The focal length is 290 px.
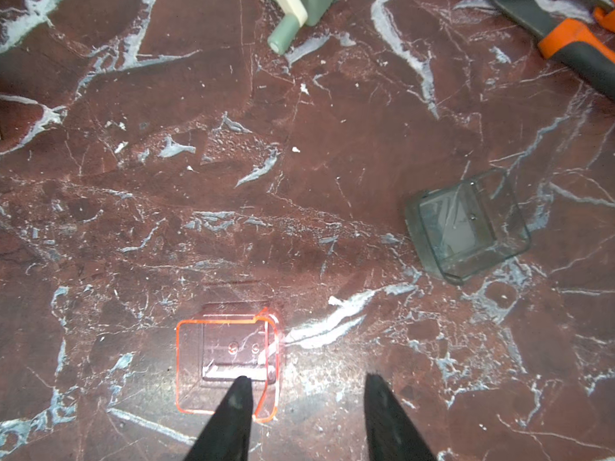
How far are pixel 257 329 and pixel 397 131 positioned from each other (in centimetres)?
16.0

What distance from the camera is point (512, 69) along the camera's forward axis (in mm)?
200

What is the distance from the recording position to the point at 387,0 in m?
0.202

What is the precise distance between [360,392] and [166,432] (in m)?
0.135

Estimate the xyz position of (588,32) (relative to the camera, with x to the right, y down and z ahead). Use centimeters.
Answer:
(17.5, -11.5, 18.0)

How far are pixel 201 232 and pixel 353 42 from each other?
163 millimetres

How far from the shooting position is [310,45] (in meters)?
0.203

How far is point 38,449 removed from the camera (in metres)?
0.206

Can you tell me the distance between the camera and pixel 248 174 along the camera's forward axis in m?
0.204

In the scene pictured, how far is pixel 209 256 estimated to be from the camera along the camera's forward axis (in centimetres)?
20.4

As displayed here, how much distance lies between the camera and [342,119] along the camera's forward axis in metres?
0.203

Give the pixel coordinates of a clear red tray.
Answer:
(213, 349)

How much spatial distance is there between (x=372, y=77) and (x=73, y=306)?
0.257 m

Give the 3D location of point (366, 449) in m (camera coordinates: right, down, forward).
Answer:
(0.040, 0.138, 0.201)

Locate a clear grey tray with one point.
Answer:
[468,225]

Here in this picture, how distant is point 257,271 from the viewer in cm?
20.4
